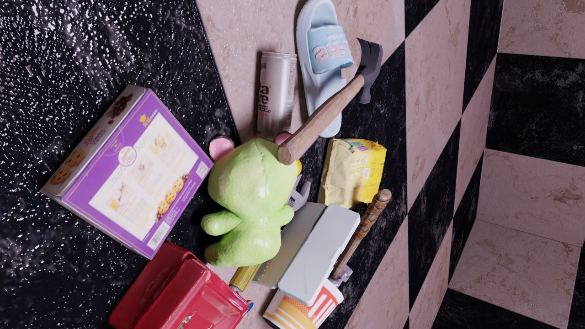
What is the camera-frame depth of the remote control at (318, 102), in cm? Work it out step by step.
Edges: (306, 98), (345, 85)
Physical size across the line of sight ≈ 8.0 cm
Size in the image = √((345 - 306)² + (98 - 85)²) = 41 px
Focal length ≈ 420 px
Depth = focal length × physical size / size in the image = 420 × 8.0 / 41 = 82.0 cm
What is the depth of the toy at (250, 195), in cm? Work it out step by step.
Edges: (251, 139), (251, 265)
Physical size across the line of sight ≈ 18.2 cm
Size in the image = 265 - 139 = 126 px
Depth = focal length × physical size / size in the image = 420 × 18.2 / 126 = 60.7 cm
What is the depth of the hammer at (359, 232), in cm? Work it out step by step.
Edges: (387, 189), (329, 277)
Physical size across the line of sight ≈ 23.1 cm
Size in the image = √((387 - 329)² + (277 - 189)²) = 105 px
Depth = focal length × physical size / size in the image = 420 × 23.1 / 105 = 92.4 cm
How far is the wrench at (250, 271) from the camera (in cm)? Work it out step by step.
Edges: (307, 181), (235, 291)
Physical size across the line of sight ≈ 23.7 cm
Size in the image = √((307 - 235)² + (291 - 181)²) = 131 px
Depth = focal length × physical size / size in the image = 420 × 23.7 / 131 = 76.0 cm
